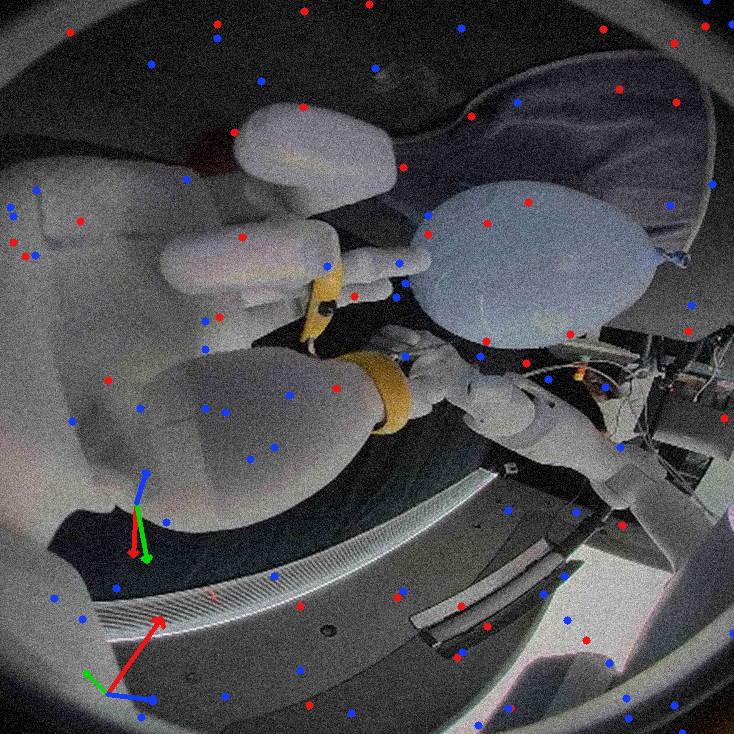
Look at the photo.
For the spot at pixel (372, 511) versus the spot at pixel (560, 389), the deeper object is the spot at pixel (560, 389).
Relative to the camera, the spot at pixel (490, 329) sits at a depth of 0.19 meters.
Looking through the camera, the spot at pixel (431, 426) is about 1.55 meters away.
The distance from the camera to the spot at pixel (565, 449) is 0.28 meters.
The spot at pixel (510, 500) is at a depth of 2.20 meters.
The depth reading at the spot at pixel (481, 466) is 2.84 meters.
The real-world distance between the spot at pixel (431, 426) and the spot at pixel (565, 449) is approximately 1.30 meters.
